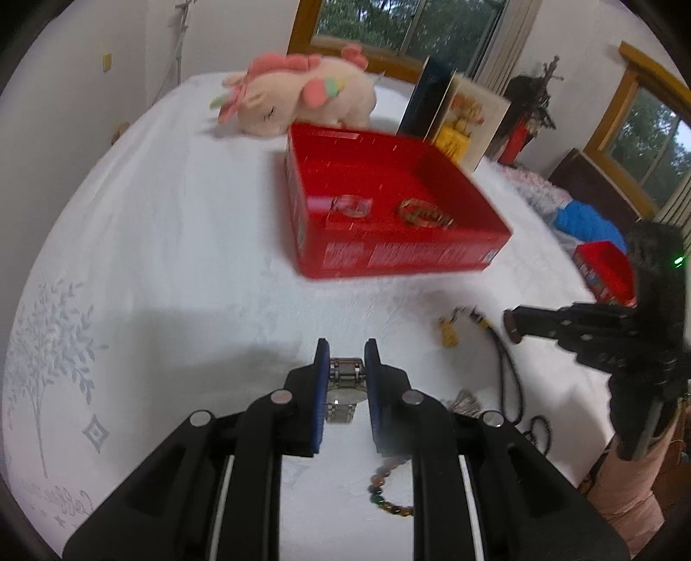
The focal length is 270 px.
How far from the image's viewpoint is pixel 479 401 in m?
0.211

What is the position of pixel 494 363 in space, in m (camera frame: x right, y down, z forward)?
(0.156, 0.083, 0.240)

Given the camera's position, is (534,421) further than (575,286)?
No

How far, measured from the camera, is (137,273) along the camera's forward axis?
0.207 m

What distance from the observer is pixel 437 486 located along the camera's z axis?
0.138ft

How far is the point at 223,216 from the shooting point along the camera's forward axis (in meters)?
0.274

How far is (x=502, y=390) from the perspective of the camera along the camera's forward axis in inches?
8.63

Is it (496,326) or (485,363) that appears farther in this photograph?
(496,326)

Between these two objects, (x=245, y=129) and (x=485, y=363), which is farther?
(x=245, y=129)

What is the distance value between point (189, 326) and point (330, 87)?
0.412 meters

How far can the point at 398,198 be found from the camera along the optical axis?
0.375 metres

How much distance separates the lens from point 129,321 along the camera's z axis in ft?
0.590

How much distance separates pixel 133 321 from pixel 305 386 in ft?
0.667

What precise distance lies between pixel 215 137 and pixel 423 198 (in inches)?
15.05

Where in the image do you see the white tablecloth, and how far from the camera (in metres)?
(173, 242), 0.239 metres

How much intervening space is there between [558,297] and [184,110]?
2.912ft

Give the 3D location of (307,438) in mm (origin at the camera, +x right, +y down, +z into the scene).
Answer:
(-10, 41, 62)

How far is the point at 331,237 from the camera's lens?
0.209 m
